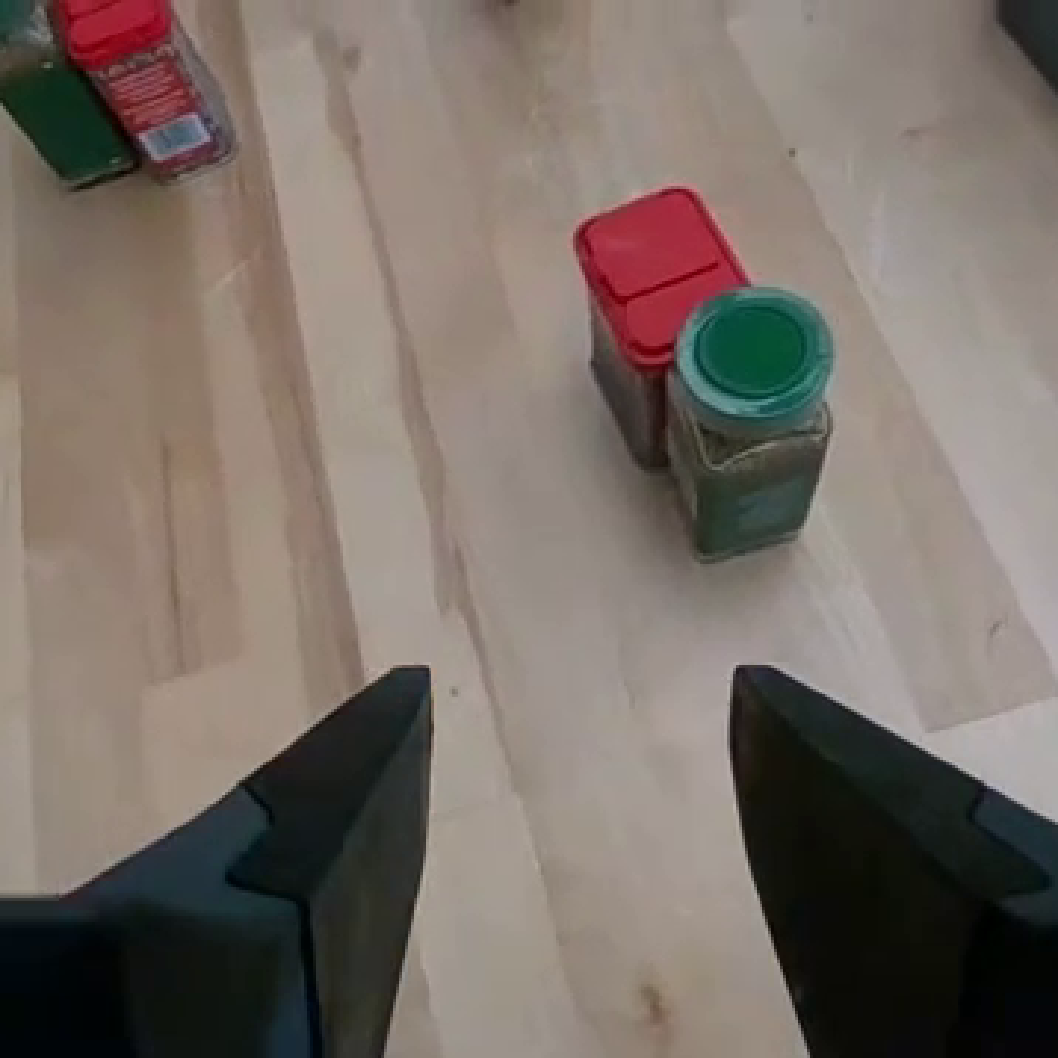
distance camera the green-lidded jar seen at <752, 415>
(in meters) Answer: 0.265
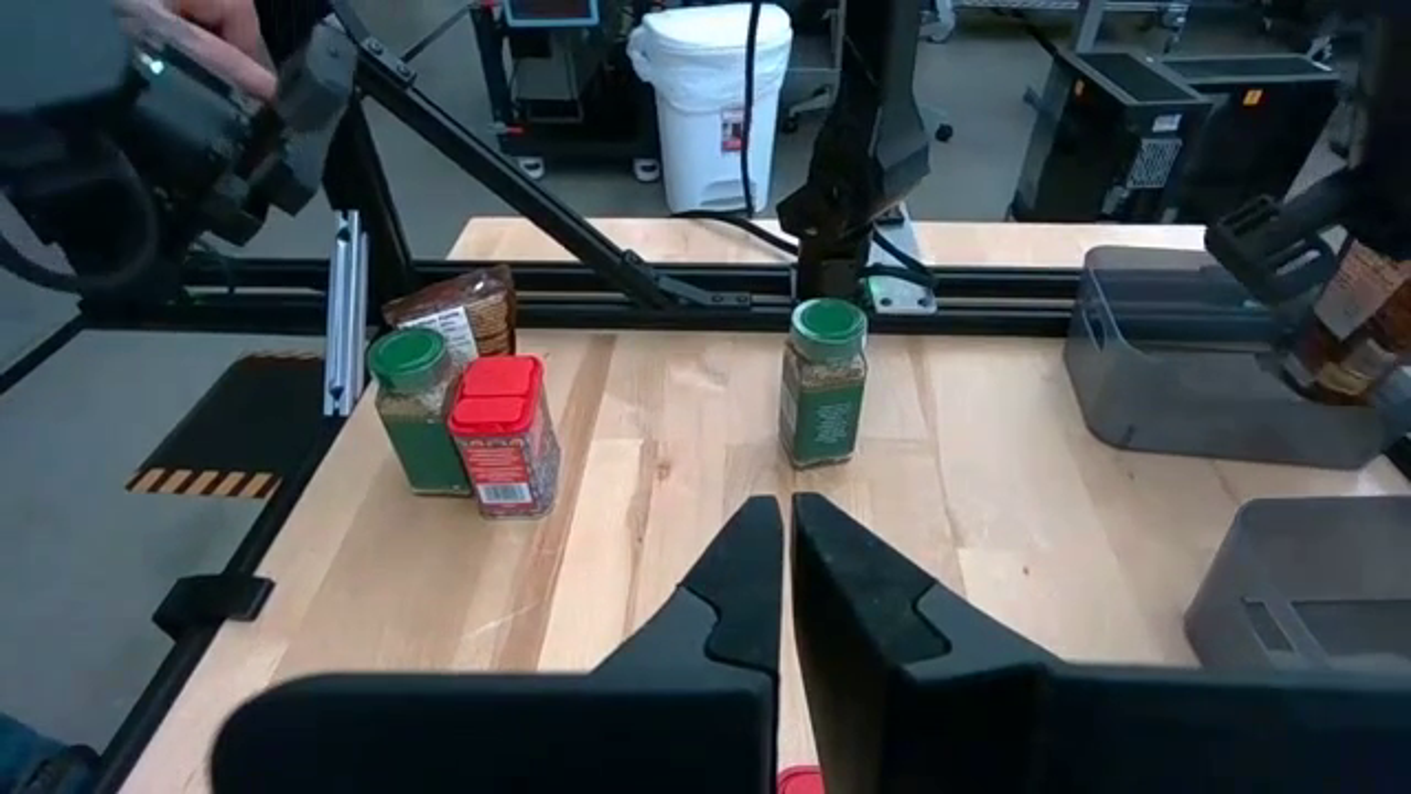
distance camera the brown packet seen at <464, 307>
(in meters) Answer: 0.438
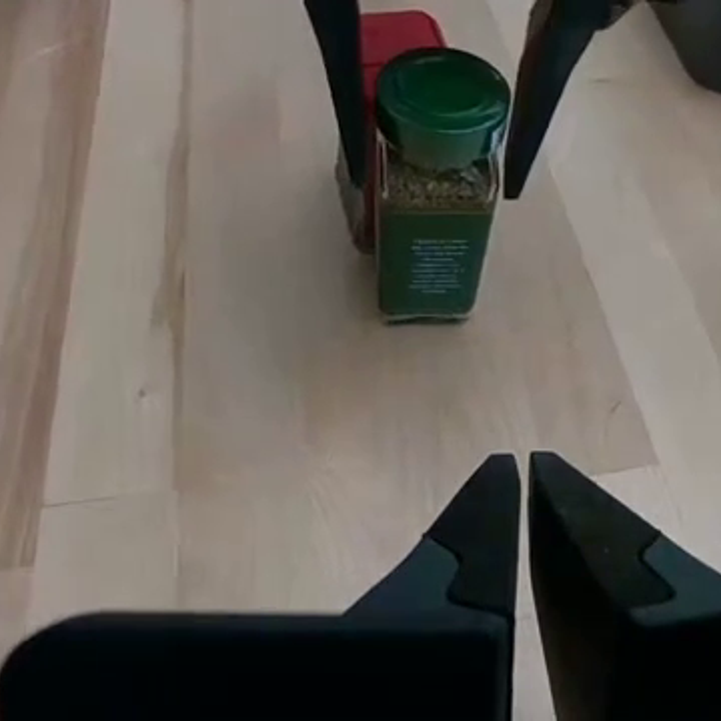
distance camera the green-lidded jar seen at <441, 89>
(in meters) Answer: 0.210
